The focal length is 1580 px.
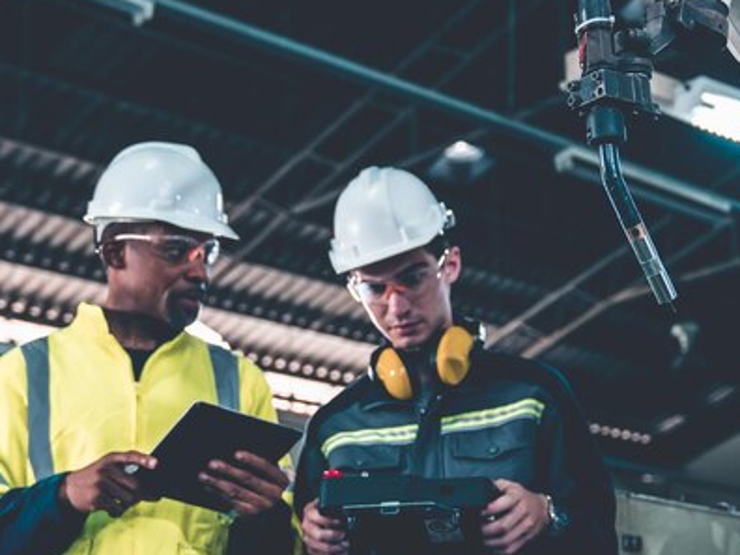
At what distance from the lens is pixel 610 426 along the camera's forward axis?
16359 millimetres

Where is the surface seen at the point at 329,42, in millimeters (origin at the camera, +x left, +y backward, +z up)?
(288, -11424, 1691)

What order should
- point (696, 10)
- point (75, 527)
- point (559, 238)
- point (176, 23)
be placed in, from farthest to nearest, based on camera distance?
1. point (559, 238)
2. point (176, 23)
3. point (75, 527)
4. point (696, 10)

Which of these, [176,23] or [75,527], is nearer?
[75,527]

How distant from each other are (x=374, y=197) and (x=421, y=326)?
439 millimetres

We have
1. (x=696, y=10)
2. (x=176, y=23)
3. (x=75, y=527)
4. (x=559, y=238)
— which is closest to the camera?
(x=696, y=10)

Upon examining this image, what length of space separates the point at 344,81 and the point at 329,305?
8.72 ft

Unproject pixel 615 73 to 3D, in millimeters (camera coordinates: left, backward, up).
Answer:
(-413, -2665, 342)

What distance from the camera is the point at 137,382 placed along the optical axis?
3698 millimetres

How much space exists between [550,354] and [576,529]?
12.0m

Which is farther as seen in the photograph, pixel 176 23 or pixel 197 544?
pixel 176 23

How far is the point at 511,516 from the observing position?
340 cm

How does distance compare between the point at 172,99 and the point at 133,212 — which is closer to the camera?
the point at 133,212

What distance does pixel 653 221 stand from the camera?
554 inches

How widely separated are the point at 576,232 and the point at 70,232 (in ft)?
14.7

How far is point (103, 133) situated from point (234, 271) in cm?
212

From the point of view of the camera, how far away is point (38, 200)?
39.4 feet

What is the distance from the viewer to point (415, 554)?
140 inches

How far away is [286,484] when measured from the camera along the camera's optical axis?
11.7 ft

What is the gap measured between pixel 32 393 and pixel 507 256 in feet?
35.2

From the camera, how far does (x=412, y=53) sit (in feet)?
38.1

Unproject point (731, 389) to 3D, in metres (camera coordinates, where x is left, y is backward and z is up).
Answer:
(-3.70, -16.14, -1.15)

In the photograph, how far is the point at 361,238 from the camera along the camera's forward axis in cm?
405
